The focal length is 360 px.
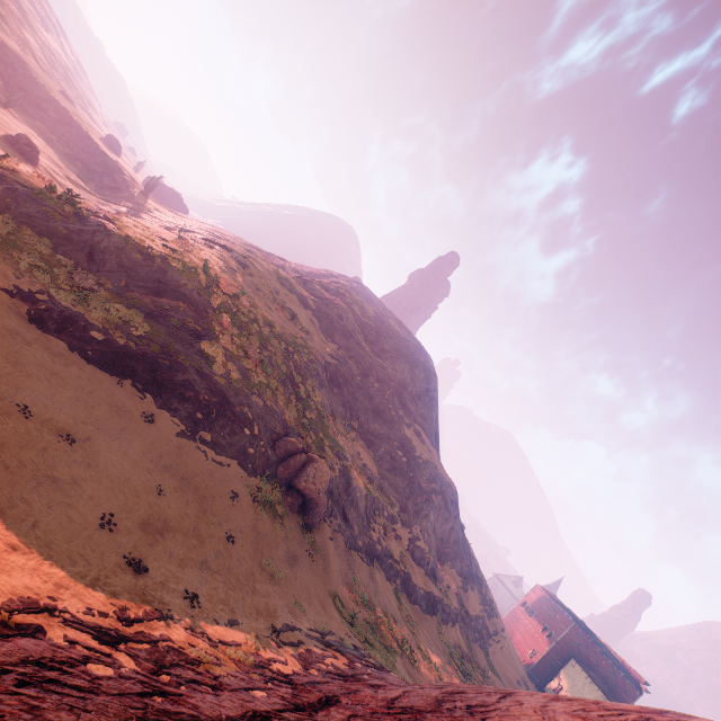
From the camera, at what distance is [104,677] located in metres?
5.94

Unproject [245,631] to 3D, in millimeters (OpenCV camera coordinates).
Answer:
(-3526, 8273, 11008)

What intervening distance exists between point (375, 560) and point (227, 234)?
176 ft

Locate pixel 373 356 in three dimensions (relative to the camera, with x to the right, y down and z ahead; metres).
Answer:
(1.86, -0.56, 51.62)

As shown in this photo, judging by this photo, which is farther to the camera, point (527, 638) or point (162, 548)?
point (527, 638)

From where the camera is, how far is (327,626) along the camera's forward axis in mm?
15906

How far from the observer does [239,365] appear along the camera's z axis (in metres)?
22.9

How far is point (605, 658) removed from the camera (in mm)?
53938

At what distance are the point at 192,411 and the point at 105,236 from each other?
11.1 metres

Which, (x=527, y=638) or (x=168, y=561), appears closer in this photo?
(x=168, y=561)

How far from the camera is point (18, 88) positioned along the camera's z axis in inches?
1941

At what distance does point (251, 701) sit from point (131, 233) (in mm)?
23669

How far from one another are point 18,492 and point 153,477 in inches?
205

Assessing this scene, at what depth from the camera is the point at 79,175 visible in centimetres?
4909

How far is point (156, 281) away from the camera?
21.1m

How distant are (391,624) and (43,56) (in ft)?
335

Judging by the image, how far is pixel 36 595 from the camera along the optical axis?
721cm

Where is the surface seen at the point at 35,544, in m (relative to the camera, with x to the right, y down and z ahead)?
(-7.53, 4.27, 8.35)

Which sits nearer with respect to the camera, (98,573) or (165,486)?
(98,573)

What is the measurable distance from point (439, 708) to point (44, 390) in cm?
1573

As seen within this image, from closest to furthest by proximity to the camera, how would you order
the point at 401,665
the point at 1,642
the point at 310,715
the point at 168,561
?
the point at 1,642 → the point at 310,715 → the point at 168,561 → the point at 401,665

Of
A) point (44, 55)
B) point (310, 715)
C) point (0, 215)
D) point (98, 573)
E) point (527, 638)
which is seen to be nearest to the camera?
point (310, 715)

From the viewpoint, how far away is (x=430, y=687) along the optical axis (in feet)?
36.6
